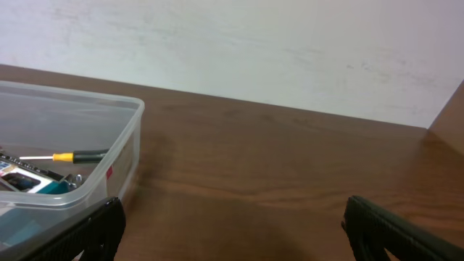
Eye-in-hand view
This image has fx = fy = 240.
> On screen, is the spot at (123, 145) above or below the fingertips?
Above
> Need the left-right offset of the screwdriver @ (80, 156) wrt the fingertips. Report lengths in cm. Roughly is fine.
Left: 20 cm
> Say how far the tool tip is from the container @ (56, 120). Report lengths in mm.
342 mm
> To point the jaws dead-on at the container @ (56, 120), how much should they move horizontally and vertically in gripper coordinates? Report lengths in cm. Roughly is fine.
Left: 25 cm and down: 5 cm
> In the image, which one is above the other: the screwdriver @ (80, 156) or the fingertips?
The screwdriver @ (80, 156)
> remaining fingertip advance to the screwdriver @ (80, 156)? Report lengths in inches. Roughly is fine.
8 in
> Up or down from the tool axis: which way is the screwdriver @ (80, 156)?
Down
